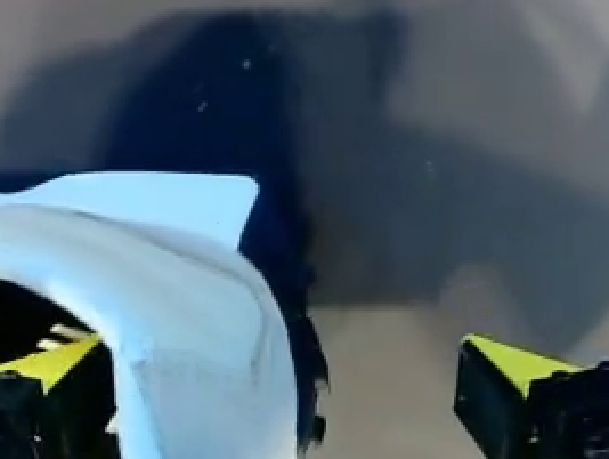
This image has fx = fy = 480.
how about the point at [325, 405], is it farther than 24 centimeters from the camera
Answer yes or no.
no
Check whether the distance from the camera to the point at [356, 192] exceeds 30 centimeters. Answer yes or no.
no
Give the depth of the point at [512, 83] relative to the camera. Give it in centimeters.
The point at [512, 83] sits about 17.0 centimeters away.
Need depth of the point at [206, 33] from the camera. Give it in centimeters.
About 15.5 centimeters.
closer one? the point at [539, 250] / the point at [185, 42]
The point at [185, 42] is closer to the camera.
